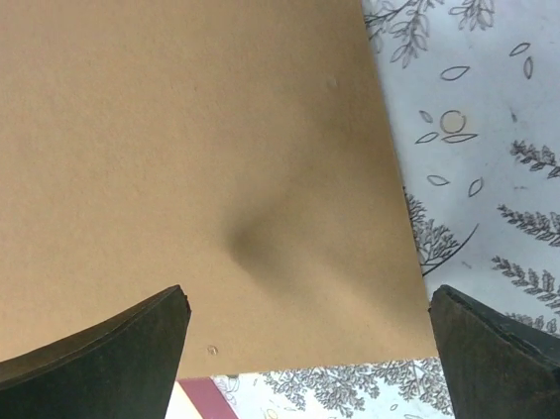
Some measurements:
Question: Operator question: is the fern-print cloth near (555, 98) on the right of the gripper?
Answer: Yep.

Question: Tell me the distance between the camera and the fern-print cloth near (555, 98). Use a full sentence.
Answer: The distance between the camera and the fern-print cloth near (555, 98) comes out to 4.4 in.

